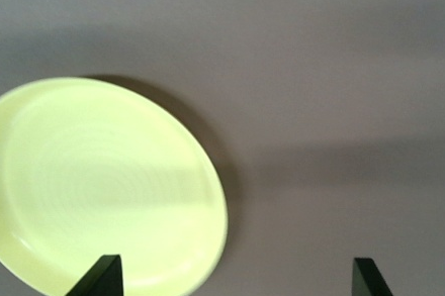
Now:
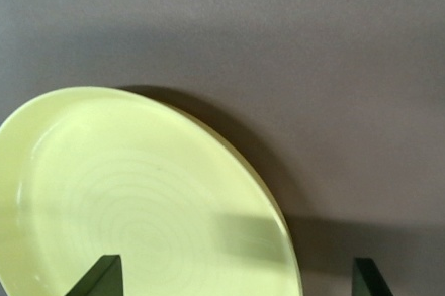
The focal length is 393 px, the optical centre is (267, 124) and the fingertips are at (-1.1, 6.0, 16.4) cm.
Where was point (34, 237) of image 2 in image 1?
[11, 205]
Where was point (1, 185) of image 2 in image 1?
out of view
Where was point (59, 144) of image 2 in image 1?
[28, 128]
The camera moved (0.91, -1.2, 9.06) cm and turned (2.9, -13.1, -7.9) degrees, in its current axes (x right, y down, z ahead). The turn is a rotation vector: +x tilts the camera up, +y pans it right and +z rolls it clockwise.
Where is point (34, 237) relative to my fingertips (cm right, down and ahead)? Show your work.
In image 1: (11, 205)
Lens distortion: small
Corrected for the turn = (11, 205) rotated by (-2.9, 13.1, 7.9) degrees = (114, 189)
Parallax in x = 114 - 34 = 80 px
Pixels from centre = 114 - 267 = -153 px
Depth = (focal length * move right - pixels from centre * move ahead) / parallax = (393 * 0.91 - (-153) * 9.06) / 80 = (357.63 - (-1386.18)) / 80 = 1743.81 / 80 = 21.8 cm
Right of the camera ≈ -13.0 cm
Down from the camera ≈ 6.4 cm
From the fingertips = (right, down, depth) - fingertips = (-13.0, 6.4, 21.8) - (-1.1, 6.0, 16.4) = (-11.9, 0.4, 5.4) cm
Would closing now pinch that exact spot? no
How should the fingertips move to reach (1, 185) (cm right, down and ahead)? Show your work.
In image 1: out of view, so can't triangulate
Depth ≈ 20.9 cm
Right of the camera ≈ -14.3 cm
Down from the camera ≈ 3.3 cm
From the fingertips = (right, down, depth) - fingertips = (-14.3, 3.3, 20.9) - (-1.1, 6.0, 16.4) = (-13.2, -2.7, 4.5) cm
Would closing now pinch that exact spot? no
